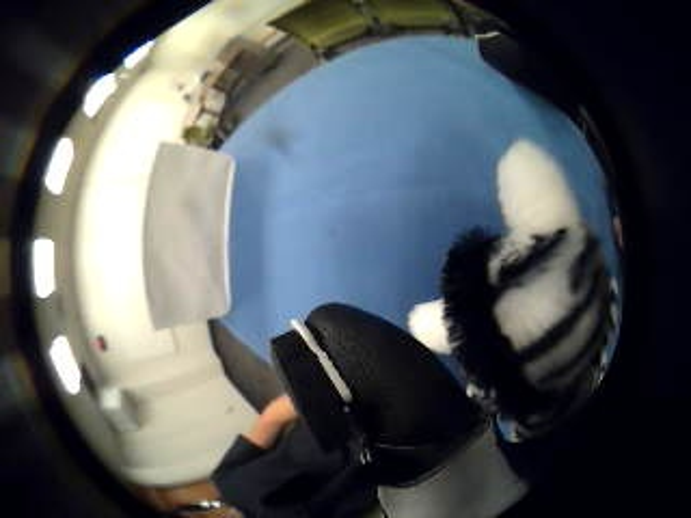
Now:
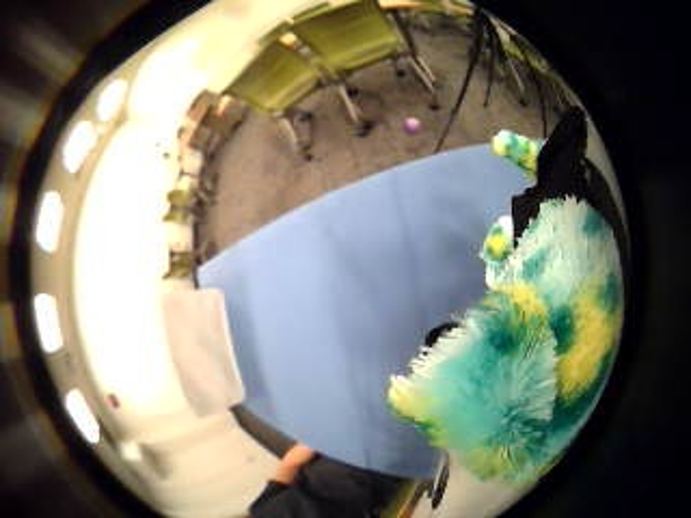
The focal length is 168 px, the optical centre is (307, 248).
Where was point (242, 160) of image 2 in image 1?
[269, 101]
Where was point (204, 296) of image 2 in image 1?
[212, 157]
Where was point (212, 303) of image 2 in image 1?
[220, 165]
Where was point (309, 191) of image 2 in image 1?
hidden
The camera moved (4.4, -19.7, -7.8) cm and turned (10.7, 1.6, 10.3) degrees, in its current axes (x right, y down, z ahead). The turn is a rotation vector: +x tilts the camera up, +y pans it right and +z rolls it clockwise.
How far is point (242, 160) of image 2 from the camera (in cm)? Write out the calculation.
In image 1: (269, 101)
Lens distortion: too large to triangulate
Estimated depth ≈ 175.7 cm
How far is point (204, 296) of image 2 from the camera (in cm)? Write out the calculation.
In image 1: (212, 157)
Lens distortion: too large to triangulate
Estimated depth ≈ 34.1 cm
